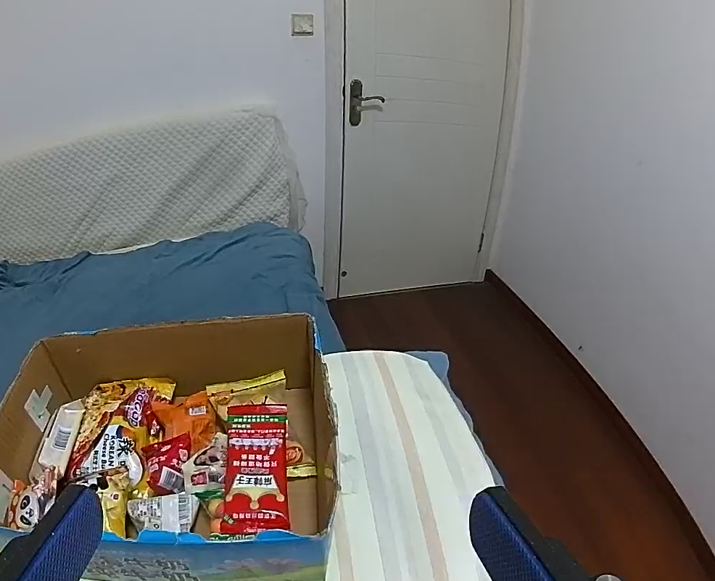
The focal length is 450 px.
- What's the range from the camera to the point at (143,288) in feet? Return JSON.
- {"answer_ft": 4}
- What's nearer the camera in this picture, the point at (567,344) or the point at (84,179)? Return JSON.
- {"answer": "point at (84,179)"}
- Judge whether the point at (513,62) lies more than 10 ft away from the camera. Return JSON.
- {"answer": false}
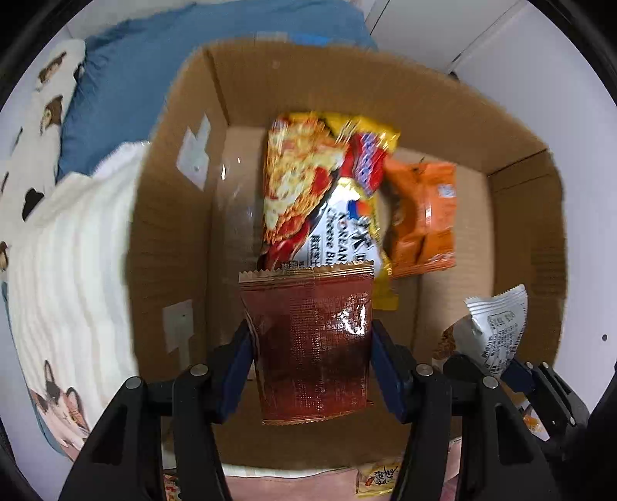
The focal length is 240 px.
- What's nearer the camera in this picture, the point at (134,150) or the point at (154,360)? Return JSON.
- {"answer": "point at (154,360)"}
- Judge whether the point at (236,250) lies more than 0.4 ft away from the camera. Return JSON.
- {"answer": true}
